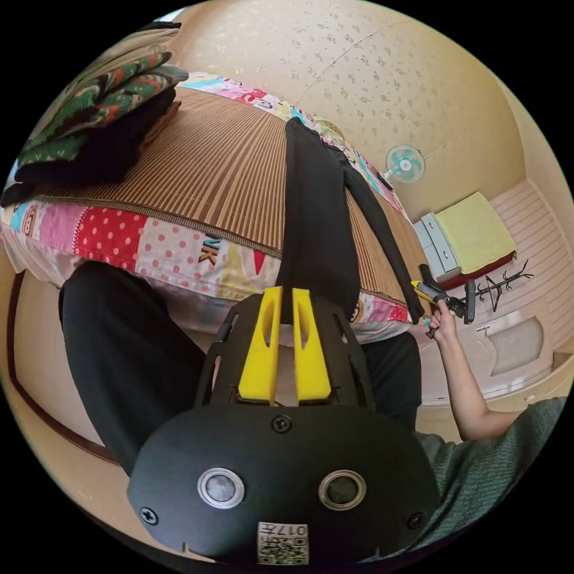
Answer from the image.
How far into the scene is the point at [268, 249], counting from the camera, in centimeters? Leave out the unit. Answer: 27.1
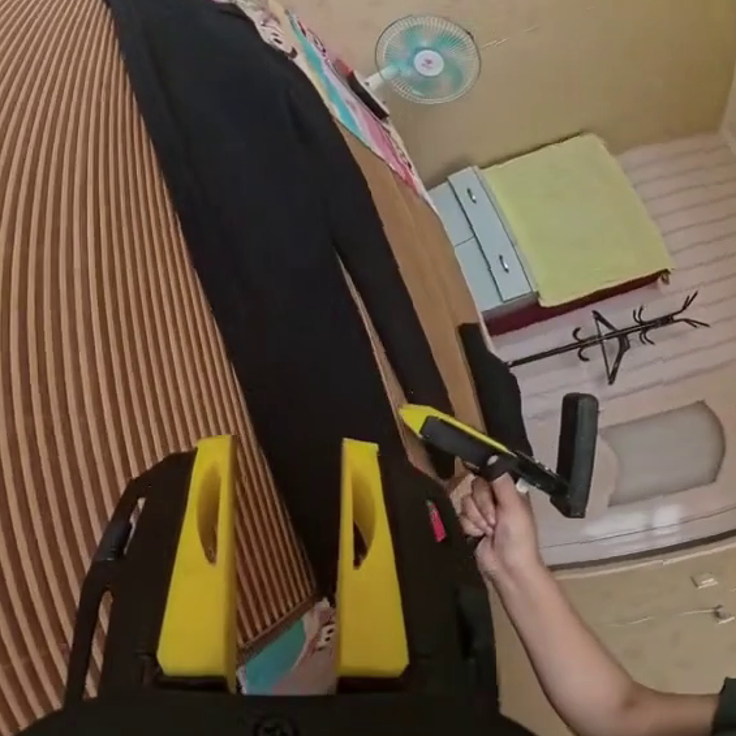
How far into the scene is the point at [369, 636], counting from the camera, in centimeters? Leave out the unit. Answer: 5.8
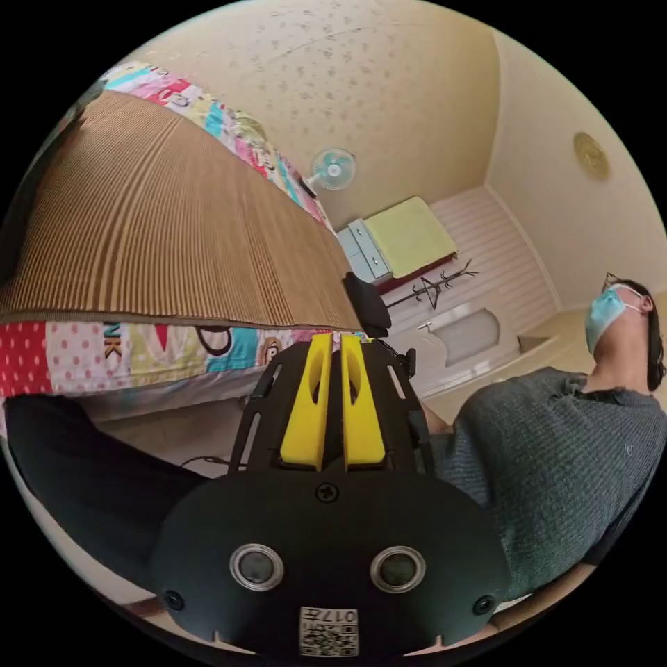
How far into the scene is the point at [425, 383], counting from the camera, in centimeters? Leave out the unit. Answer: 269.0
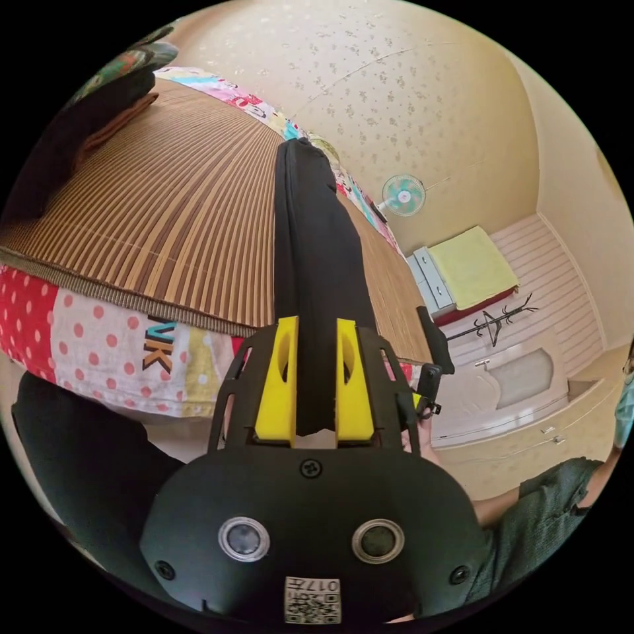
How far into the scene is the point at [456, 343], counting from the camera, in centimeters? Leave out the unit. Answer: 217.8
